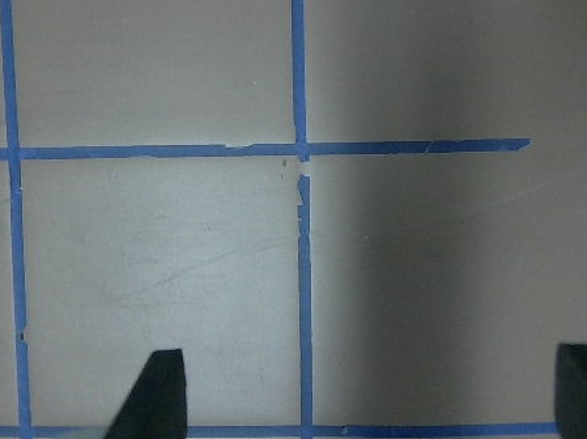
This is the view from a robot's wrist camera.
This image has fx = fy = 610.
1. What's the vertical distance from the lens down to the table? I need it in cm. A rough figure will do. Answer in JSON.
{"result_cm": 50}
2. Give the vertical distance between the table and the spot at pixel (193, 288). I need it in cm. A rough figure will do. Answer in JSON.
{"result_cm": 0}
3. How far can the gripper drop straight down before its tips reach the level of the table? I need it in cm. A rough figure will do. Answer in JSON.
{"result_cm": 34}
